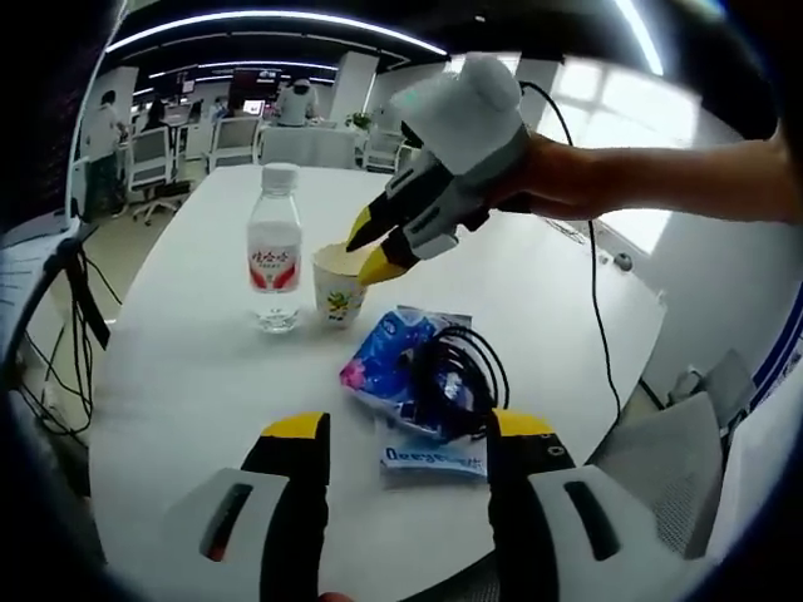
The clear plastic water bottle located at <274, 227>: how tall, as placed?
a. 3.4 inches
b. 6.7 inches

b

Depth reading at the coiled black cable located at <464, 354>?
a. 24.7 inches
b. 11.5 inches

b

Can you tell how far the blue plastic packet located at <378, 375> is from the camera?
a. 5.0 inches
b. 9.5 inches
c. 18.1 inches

b

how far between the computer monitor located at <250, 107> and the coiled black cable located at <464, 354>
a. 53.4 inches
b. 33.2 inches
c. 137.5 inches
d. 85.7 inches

c

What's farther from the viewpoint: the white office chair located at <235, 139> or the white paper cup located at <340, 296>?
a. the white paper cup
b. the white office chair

b

